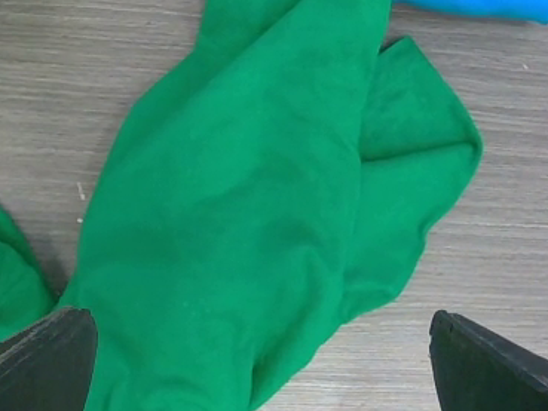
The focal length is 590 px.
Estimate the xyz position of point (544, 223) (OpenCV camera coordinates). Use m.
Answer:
(0.175, 0.012, 0.376)

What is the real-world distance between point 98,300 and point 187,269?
0.047 m

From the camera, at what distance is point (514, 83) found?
15.15 inches

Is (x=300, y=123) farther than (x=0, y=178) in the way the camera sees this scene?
No

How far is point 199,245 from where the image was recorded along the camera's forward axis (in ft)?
0.997

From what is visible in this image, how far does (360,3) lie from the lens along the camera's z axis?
1.017ft

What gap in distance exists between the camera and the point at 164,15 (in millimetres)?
366

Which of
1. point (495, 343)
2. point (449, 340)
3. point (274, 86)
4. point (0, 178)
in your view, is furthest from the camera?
point (0, 178)

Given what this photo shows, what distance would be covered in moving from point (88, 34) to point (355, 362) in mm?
258

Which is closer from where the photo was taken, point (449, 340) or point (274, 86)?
point (449, 340)

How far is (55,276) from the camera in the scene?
1.118ft

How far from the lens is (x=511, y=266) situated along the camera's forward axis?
37.0 centimetres

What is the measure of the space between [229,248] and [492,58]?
0.218m

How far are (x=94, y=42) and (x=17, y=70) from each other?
4.9cm

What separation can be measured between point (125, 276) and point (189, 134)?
82 millimetres

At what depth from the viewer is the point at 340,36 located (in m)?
0.313

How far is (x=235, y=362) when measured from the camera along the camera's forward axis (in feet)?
1.010

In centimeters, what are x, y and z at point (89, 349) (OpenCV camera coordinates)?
(-4.6, 3.6, 14.3)

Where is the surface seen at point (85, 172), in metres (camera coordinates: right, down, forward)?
(-0.113, -0.019, 0.350)

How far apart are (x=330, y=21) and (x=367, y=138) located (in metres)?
0.080

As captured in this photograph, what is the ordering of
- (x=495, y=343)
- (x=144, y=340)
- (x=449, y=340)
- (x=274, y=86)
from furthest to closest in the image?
(x=274, y=86) > (x=144, y=340) > (x=449, y=340) > (x=495, y=343)

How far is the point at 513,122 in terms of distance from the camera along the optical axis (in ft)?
1.252

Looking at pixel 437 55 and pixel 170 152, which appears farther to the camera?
pixel 437 55
